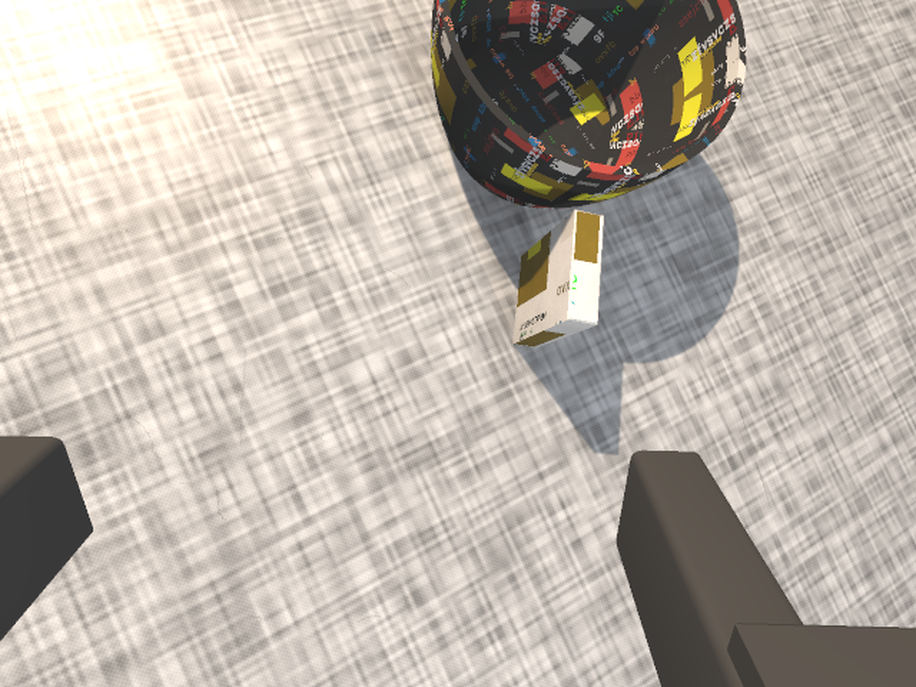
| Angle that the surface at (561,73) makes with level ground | 0° |
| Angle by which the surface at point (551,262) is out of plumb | 0° |
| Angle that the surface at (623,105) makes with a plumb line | 22° |
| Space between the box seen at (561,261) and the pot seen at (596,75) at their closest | 1 cm |
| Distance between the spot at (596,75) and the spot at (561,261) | 16 cm |
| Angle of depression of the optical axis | 74° |
